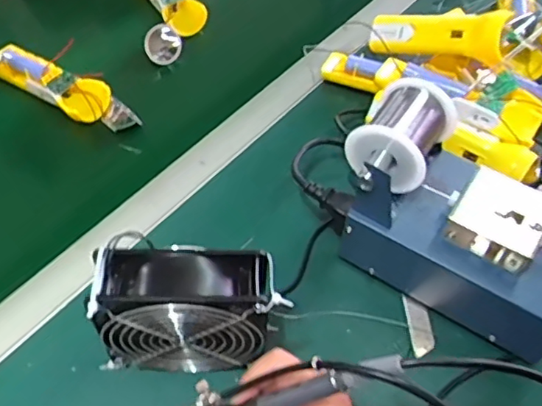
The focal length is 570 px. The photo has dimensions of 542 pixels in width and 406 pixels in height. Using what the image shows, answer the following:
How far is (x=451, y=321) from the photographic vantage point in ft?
1.573

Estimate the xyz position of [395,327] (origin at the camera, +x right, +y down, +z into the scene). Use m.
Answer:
(0.104, 0.105, 0.481)

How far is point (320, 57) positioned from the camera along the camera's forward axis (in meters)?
0.646

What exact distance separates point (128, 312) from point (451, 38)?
434mm

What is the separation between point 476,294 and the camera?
44.0 centimetres

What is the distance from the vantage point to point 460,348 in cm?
47.0

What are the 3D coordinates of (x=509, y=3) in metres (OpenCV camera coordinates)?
(0.296, -0.249, 0.720)

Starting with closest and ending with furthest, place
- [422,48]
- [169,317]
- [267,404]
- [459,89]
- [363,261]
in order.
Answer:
1. [267,404]
2. [169,317]
3. [363,261]
4. [459,89]
5. [422,48]

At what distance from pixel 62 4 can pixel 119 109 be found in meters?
0.418

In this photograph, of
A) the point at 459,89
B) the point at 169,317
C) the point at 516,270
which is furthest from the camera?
the point at 459,89

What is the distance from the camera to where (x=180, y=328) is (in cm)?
39.4

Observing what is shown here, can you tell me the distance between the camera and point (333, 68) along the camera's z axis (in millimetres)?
642

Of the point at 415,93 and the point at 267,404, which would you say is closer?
the point at 267,404

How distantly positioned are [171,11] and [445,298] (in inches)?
19.09

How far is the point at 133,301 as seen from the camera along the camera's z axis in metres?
0.367

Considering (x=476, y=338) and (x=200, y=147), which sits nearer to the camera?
(x=476, y=338)

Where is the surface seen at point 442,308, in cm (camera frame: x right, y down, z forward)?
(14.2, 8.8, 47.9)

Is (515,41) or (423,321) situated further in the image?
(515,41)

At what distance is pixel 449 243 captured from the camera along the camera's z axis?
451mm

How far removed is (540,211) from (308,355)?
0.212m

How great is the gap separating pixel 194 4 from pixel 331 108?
22.5 centimetres

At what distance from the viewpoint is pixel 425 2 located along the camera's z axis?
0.743 metres

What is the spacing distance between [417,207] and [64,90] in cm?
39.7
